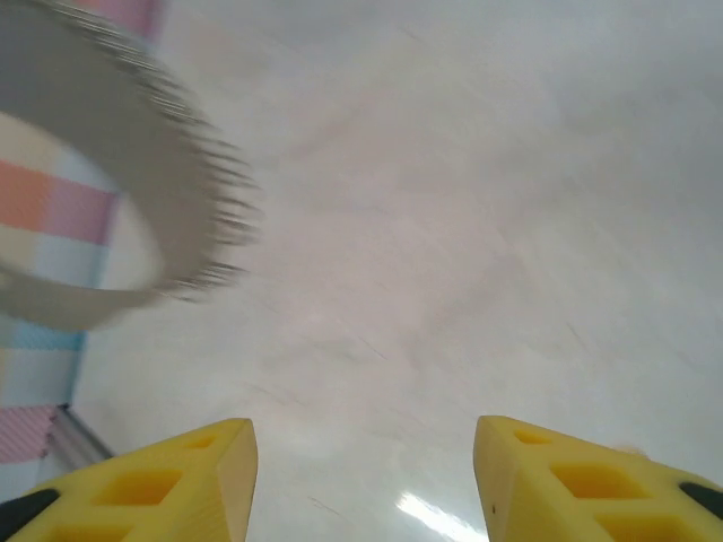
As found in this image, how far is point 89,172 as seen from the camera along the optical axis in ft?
2.283

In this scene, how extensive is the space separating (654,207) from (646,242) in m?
0.017

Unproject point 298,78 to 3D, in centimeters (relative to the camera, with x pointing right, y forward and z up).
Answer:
(-5.4, 41.6, 18.3)

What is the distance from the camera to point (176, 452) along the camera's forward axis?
75 mm

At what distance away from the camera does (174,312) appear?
49.4 cm

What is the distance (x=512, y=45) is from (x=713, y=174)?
140 millimetres

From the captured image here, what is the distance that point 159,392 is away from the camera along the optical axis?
19.16 inches

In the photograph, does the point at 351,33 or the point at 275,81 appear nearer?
the point at 351,33

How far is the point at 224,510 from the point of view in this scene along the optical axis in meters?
0.075

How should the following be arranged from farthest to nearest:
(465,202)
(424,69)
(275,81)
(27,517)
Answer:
1. (275,81)
2. (424,69)
3. (465,202)
4. (27,517)

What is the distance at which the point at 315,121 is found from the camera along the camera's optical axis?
389 millimetres

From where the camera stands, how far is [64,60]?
6.29 inches

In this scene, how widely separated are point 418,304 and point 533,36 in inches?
7.04

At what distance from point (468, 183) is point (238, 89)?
321mm

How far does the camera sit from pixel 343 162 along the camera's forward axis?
0.358 meters

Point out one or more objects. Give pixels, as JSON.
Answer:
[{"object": "blurred keyring", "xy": [170, 146]}]

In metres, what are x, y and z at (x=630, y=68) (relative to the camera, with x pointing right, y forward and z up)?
(0.143, 0.229, 0.106)

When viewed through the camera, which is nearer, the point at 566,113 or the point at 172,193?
the point at 172,193
